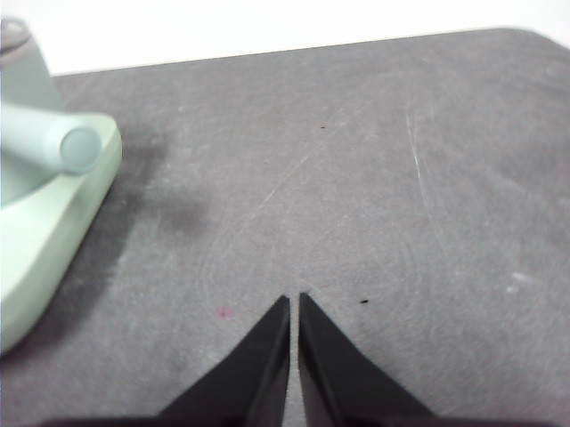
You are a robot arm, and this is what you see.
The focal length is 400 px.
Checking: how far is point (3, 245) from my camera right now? Around 9.3 in
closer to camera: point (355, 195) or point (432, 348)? Point (432, 348)
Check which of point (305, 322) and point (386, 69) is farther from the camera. Point (386, 69)
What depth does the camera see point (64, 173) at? Around 8.4 in
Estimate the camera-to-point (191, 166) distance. Around 15.6 in
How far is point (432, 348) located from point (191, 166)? Around 10.9 in
